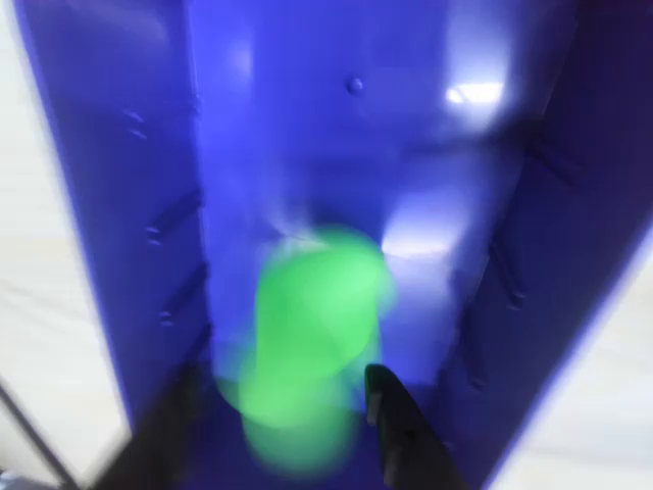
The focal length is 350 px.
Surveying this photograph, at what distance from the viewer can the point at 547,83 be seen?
0.118 m

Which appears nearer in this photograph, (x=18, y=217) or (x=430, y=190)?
(x=430, y=190)

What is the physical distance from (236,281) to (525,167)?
129 mm

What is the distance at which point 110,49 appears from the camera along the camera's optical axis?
0.103 m

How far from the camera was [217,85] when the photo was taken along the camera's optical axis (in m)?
0.142

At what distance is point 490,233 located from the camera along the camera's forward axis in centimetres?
14.0

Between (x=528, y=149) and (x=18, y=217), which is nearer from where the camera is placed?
(x=528, y=149)

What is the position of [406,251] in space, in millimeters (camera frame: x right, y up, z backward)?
(46, 7, -151)

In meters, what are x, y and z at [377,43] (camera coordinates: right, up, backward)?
(0.028, 0.079, -0.125)

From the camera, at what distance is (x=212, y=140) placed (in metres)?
0.151

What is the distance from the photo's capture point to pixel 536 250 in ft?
0.359

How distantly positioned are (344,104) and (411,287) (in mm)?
81

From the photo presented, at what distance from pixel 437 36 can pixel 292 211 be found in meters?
0.081

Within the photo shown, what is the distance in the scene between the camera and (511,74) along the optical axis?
11.9 cm

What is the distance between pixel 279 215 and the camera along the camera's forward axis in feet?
0.518

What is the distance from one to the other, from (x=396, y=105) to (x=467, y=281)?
76mm
